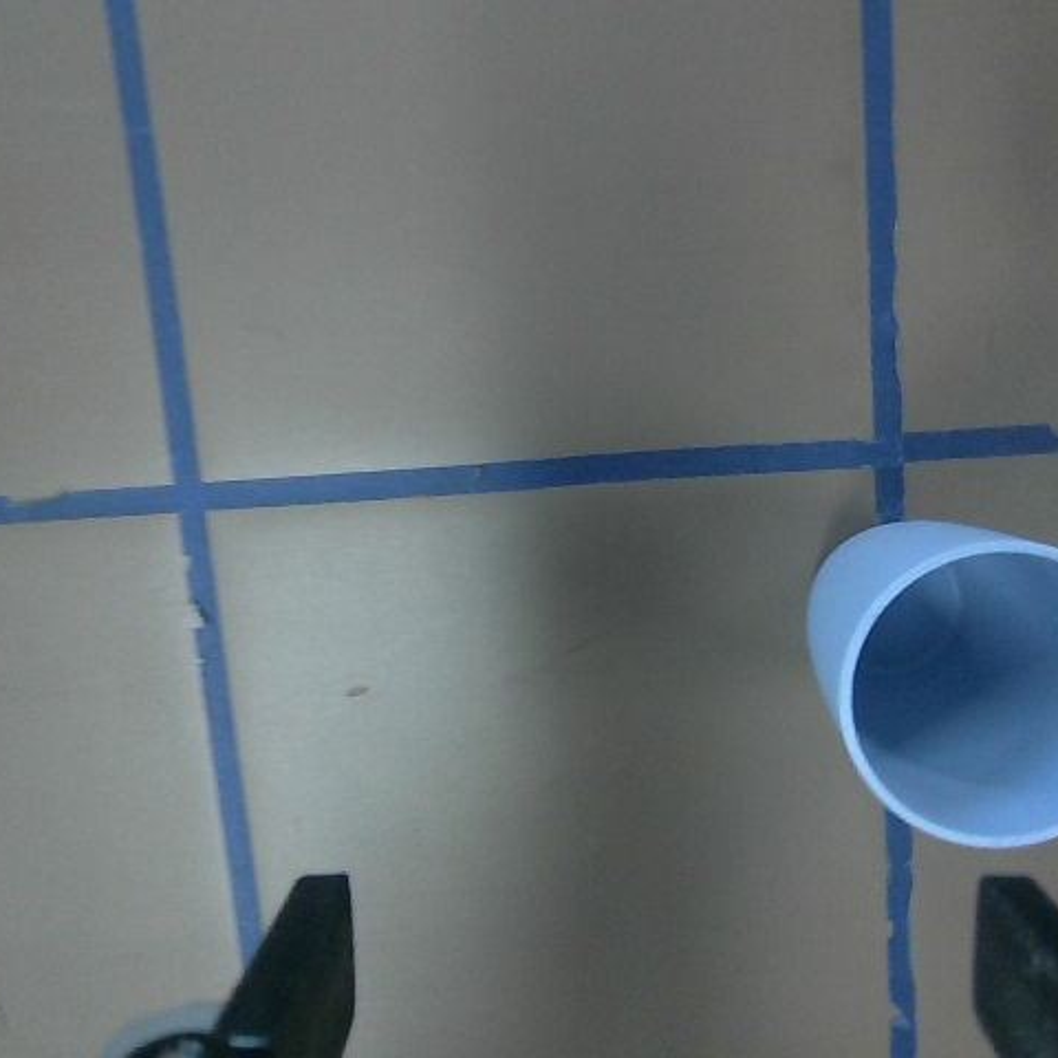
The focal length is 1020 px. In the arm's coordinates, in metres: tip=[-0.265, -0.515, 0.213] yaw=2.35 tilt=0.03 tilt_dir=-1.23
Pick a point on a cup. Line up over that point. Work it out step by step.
Cup: pixel (990, 671)
Spot straight below the gripper: (630, 636)
Gap right in the picture ≈ 0.116 m
Gap up in the picture ≈ -0.008 m
Picture right, in the arm's axes = (cos(yaw), sin(yaw)) = (cos(2.35), sin(2.35)) = (-0.703, 0.711)
Picture up, in the arm's axes = (-sin(yaw), cos(yaw)) = (-0.711, -0.703)
Move = gap right × picture right + gap up × picture up = 0.116 × (-0.703, 0.711) + (-0.008) × (-0.711, -0.703) = (-0.076, 0.088) m
Target = tip + move = (-0.265, -0.515) + (-0.076, 0.088) = (-0.341, -0.427) m
Distance to move = √((-0.076)² + 0.088²) = 0.116 m
Lined up to begin with (within 0.02 m)? 0.116 ≥ 0.02, so no
